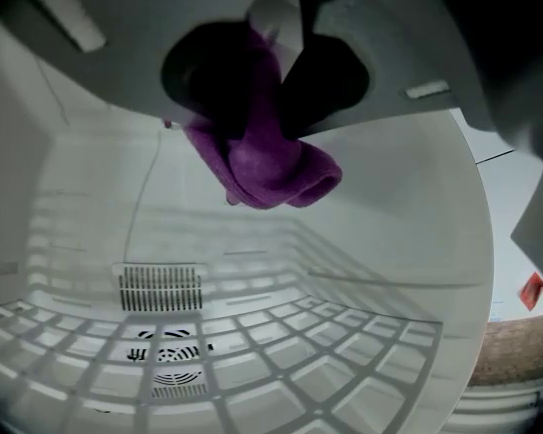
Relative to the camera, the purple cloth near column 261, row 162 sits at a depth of 86 millimeters.
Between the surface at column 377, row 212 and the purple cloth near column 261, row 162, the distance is 110 millimeters.
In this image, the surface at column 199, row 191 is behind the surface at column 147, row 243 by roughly 36 millimeters.
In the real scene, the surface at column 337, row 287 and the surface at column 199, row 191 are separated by 189 millimeters, point to point.
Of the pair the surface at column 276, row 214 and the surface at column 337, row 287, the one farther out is the surface at column 276, row 214.
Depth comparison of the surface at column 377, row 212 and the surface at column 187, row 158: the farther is the surface at column 187, row 158.
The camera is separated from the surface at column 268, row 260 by 191 millimeters.
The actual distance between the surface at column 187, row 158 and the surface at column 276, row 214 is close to 137 millimeters.
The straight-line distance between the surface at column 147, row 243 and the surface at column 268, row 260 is 142 millimeters.
